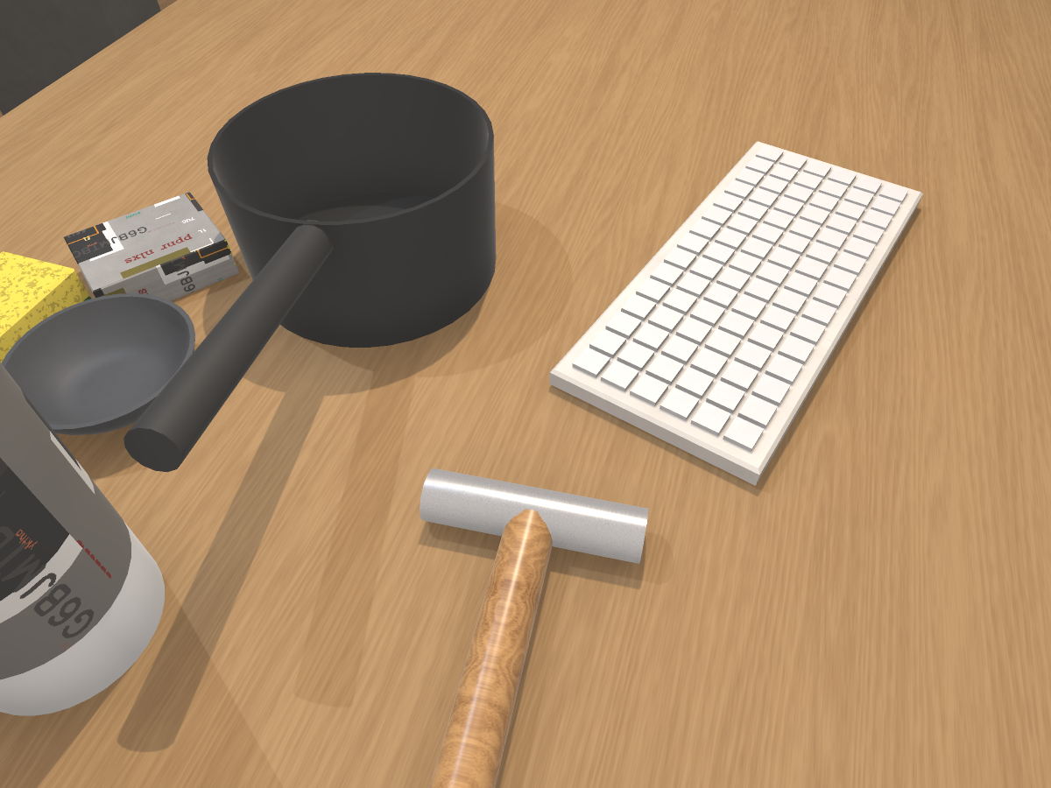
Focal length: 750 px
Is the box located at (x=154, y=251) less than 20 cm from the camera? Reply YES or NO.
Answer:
NO
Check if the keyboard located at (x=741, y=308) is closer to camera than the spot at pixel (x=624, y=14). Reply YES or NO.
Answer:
YES
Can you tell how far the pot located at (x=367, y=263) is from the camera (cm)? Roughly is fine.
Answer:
42 cm
